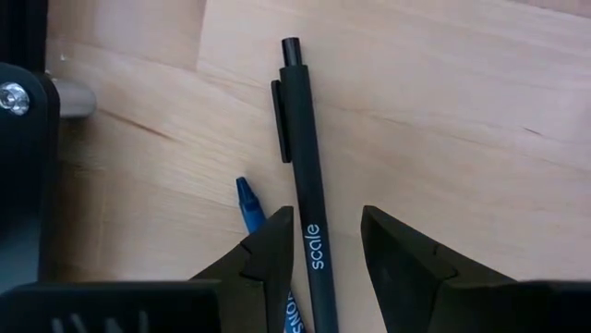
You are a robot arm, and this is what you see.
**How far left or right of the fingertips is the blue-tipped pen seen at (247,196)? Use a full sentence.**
The arm's lateral step to align the jaws with the blue-tipped pen seen at (247,196) is 3.0 centimetres left.

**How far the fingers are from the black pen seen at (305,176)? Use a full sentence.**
The Euclidean distance from the gripper fingertips to the black pen seen at (305,176) is 1.8 centimetres.

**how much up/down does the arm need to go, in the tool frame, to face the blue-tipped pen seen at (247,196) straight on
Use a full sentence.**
The vertical component of the blue-tipped pen seen at (247,196)'s offset from the gripper axis, in the wrist image, is 0.6 centimetres up.

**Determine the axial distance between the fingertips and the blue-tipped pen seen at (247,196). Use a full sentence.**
In the gripper's forward direction, the gap from the tips to the blue-tipped pen seen at (247,196) measures 0.9 centimetres.

